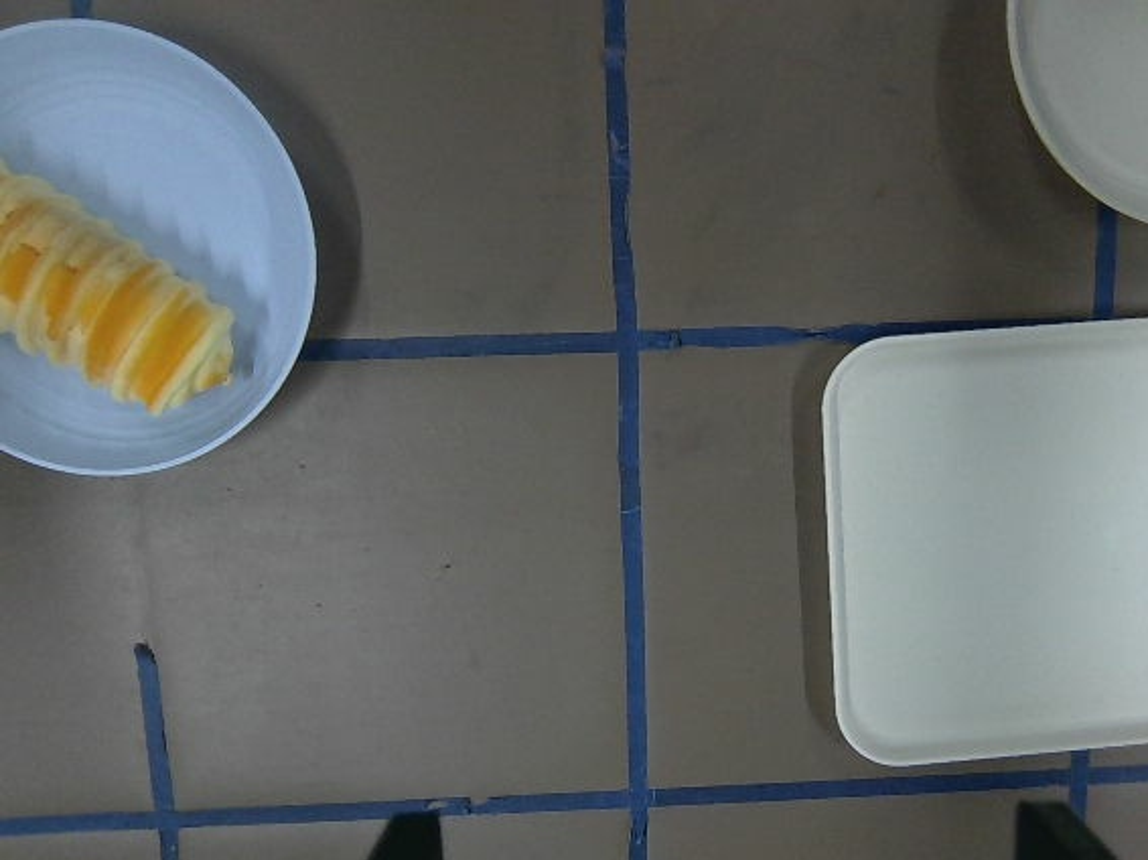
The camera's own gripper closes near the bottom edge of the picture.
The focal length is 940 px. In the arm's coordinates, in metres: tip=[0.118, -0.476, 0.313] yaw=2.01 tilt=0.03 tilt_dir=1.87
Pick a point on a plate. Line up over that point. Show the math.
Plate: pixel (118, 116)
Where the gripper would land: (658, 541)
Offset right in the image ≈ -0.245 m
Offset up in the image ≈ 0.207 m
Image right, in the arm's axes = (cos(yaw), sin(yaw)) = (cos(2.01), sin(2.01)) = (-0.425, 0.905)
Image up, in the arm's axes = (-sin(yaw), cos(yaw)) = (-0.905, -0.425)
Move = offset right * image right + offset up * image up = -0.245 * (-0.425, 0.905) + 0.207 * (-0.905, -0.425) = (-0.083, -0.310) m
Target = tip + move = (0.118, -0.476) + (-0.083, -0.310) = (0.035, -0.786) m
Distance to move = sqrt((-0.083)^2 + (-0.310)^2) = 0.321 m
Lined up already (within 0.02 m)? 0.321 >= 0.02, so no
